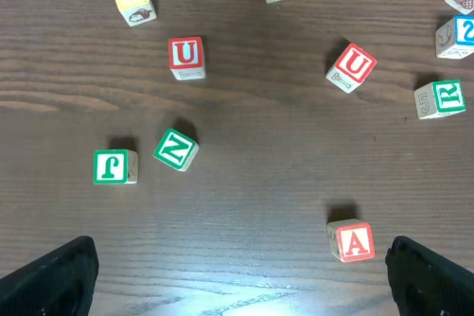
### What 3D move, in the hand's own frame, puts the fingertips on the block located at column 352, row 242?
right by 98 mm, down by 120 mm, forward by 132 mm

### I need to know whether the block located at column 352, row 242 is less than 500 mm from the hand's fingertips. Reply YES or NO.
YES

